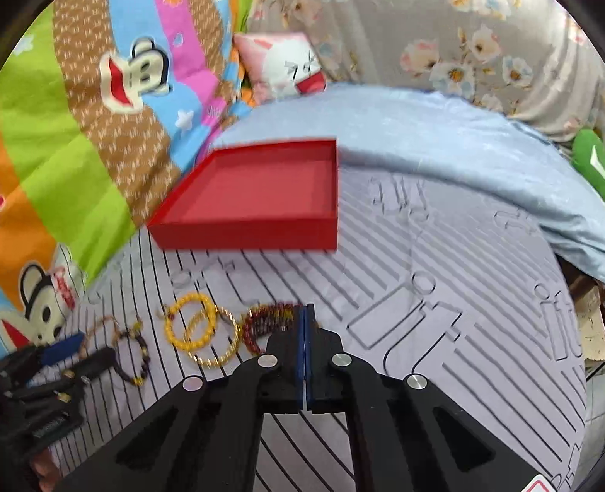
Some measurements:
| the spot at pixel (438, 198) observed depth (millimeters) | 322 |
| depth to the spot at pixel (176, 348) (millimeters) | 192 |
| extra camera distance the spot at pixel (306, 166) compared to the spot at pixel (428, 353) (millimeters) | 254 |
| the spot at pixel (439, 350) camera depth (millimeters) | 166 |
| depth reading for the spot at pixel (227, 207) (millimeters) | 352 |
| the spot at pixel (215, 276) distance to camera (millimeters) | 254 |
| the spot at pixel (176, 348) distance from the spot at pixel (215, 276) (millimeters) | 92 |
